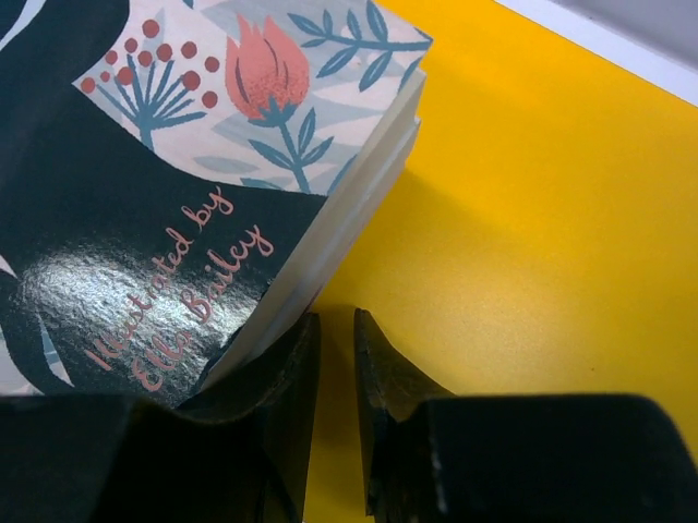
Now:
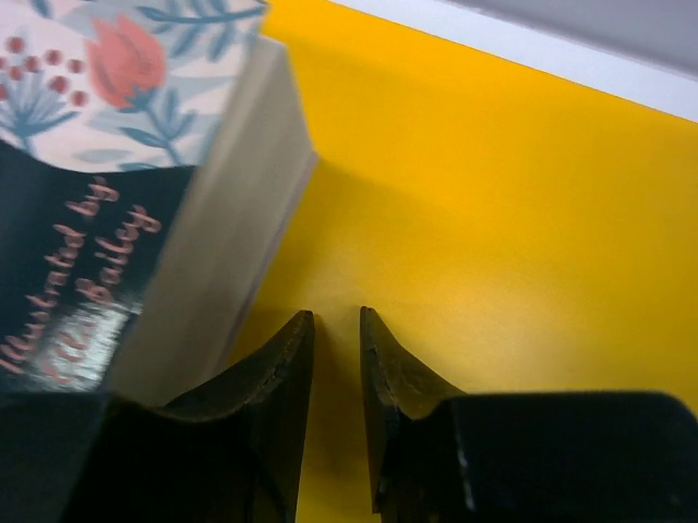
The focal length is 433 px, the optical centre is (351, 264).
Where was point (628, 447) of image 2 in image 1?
on the gripper
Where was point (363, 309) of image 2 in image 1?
on the gripper
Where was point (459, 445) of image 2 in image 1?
on the gripper
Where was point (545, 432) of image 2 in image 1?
on the gripper
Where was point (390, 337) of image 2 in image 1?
on the gripper
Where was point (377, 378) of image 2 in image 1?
on the gripper
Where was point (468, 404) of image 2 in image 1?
on the gripper
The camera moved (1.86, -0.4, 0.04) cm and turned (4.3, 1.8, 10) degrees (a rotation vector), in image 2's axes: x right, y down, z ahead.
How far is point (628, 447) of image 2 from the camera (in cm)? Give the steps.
Same point in image 1: it moves with the camera, so can't triangulate
Depth: about 3.1 cm
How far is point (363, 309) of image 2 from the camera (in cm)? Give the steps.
Same point in image 1: it moves with the camera, so can't triangulate
Depth: about 14.2 cm
